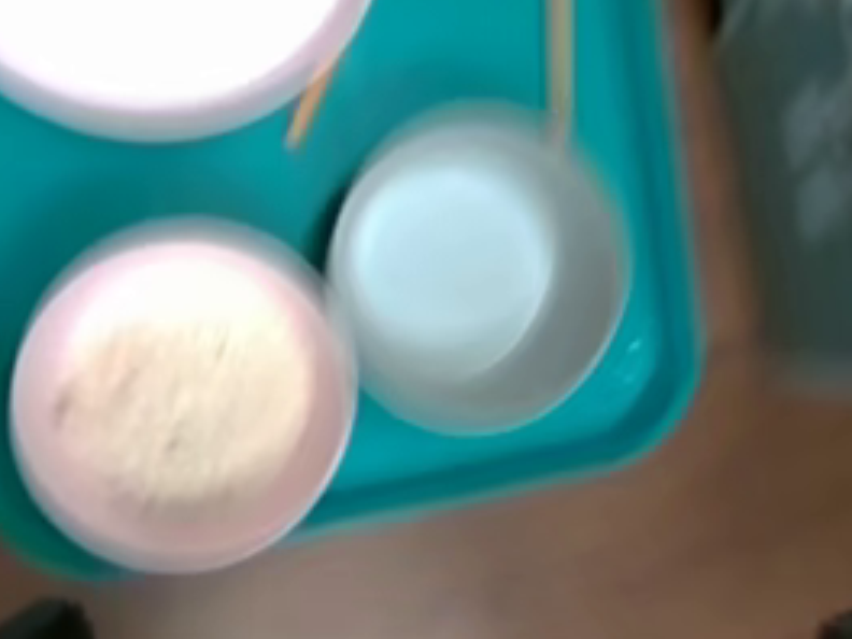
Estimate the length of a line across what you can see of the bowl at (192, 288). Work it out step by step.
True size ≈ 12.3 cm
Edges: (11, 395), (356, 395)
Size in the image = 356 − 11 = 345 px
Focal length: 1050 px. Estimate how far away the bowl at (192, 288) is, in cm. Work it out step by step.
Distance from the camera = focal length × true size / size in the image = 1050 × 12.3 / 345 = 37.4 cm
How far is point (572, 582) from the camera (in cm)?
47.6
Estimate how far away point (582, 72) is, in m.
0.467
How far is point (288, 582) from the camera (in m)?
0.440
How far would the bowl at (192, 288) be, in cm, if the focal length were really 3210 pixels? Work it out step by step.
Distance from the camera = focal length × true size / size in the image = 3210 × 12.3 / 345 = 114.4 cm
